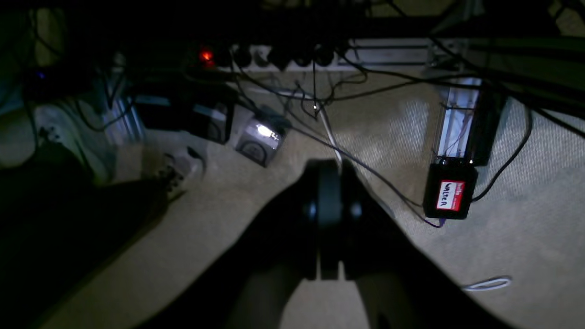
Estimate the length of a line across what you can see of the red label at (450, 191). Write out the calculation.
Physical size ≈ 6.9 cm
Endpoints: (447, 209), (453, 180)
Apparent size = sqrt((453 - 447)^2 + (209 - 180)^2) = 30 px
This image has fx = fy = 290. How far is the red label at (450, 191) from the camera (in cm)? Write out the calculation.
Distance from the camera = focal length * physical size / apparent size = 290 * 6.9 / 30 = 66.7 cm
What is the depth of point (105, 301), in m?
1.13
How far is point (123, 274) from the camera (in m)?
1.04
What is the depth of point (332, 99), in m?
0.68
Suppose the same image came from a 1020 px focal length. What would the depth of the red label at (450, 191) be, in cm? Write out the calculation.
Distance from the camera = focal length * physical size / apparent size = 1020 * 6.9 / 30 = 234.6 cm
